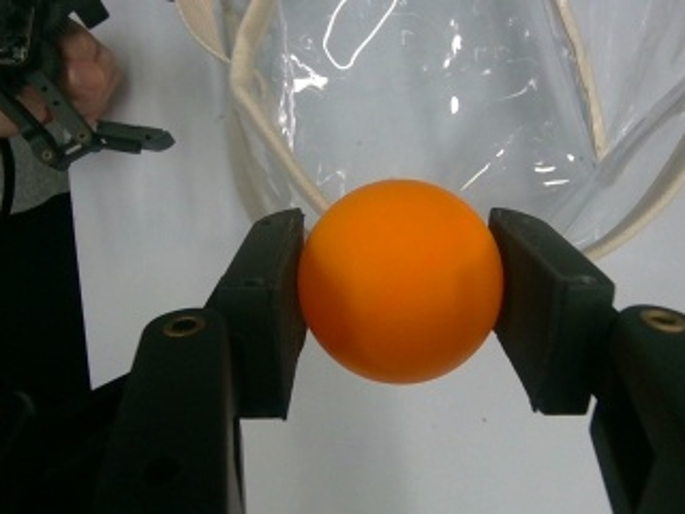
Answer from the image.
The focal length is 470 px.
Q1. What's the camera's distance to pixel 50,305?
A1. 47.9 centimeters

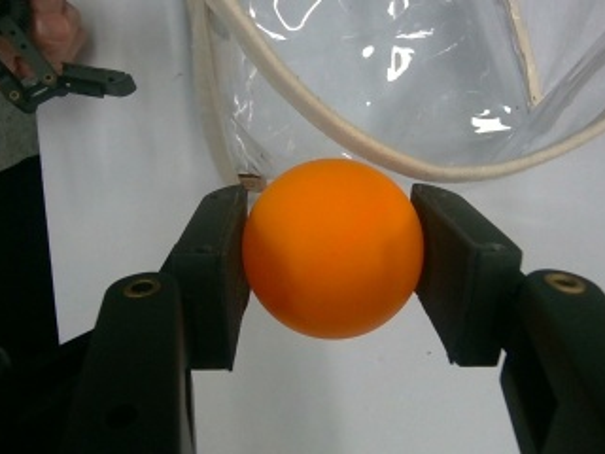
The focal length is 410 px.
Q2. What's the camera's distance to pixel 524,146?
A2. 30.3 centimeters

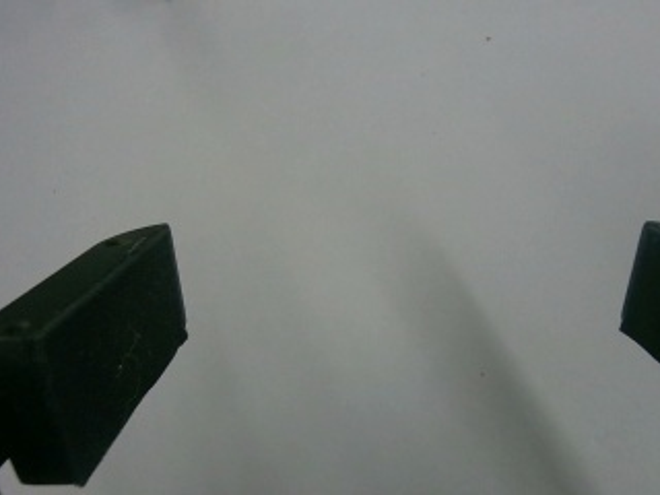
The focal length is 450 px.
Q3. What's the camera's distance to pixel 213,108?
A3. 22.4 centimeters

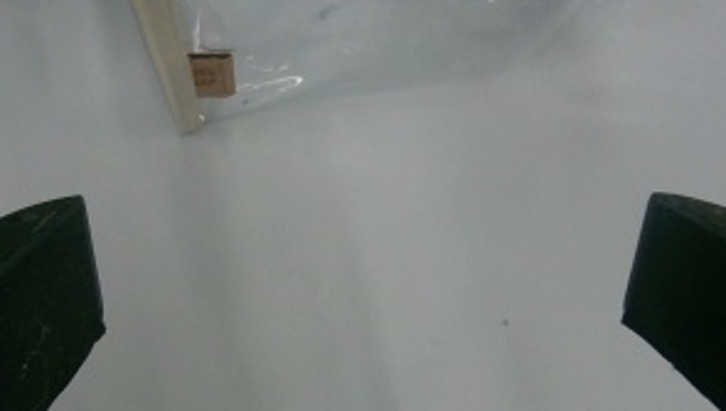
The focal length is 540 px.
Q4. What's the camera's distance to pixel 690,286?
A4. 8.0 centimeters

